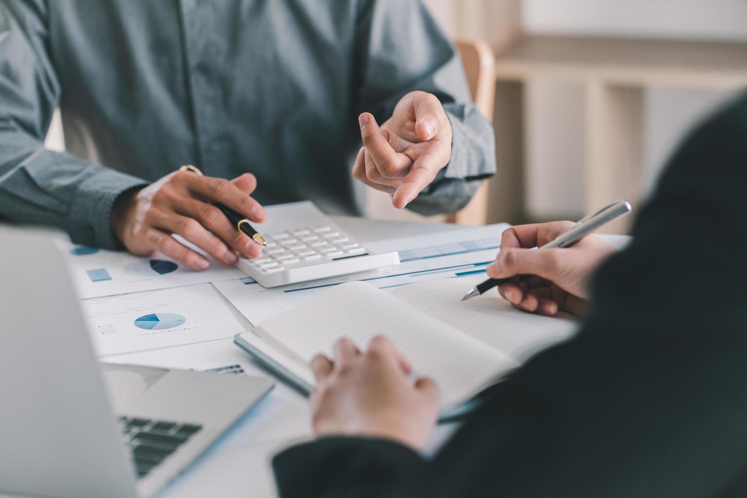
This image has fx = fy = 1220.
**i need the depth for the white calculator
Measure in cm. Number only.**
108.7

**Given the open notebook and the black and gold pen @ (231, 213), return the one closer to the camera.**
open notebook

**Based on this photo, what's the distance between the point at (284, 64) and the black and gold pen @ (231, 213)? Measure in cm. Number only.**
36.7

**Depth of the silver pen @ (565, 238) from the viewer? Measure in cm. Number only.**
93.7

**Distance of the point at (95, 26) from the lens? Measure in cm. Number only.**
141.0

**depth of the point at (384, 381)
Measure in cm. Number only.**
74.8

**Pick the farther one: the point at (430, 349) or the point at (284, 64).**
point at (284, 64)

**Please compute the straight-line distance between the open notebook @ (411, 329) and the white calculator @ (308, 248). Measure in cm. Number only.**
23.7

